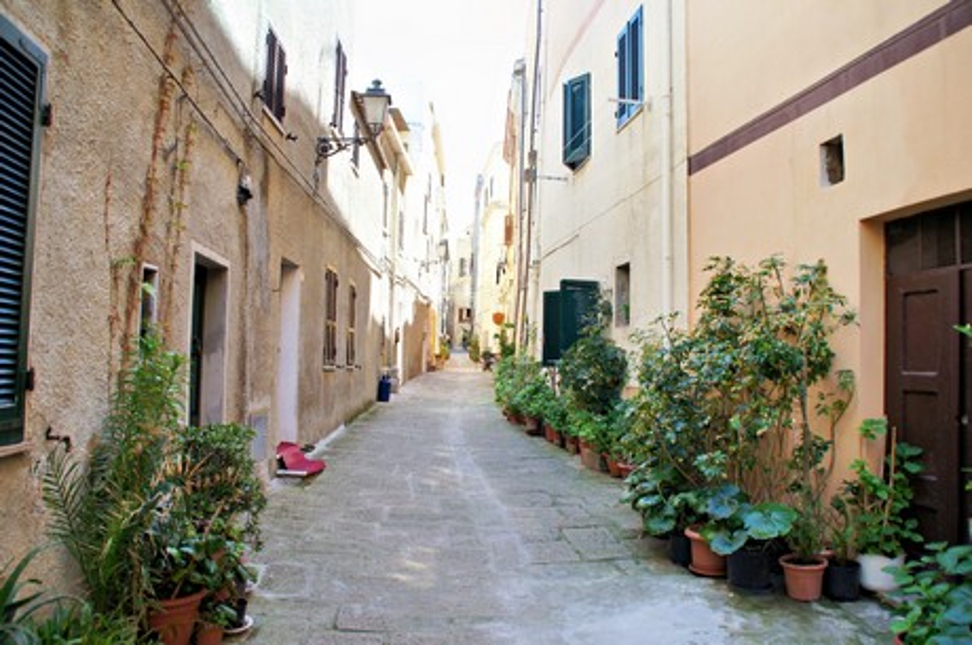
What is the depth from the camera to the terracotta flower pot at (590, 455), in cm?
879.7
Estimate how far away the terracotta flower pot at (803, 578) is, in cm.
438.7
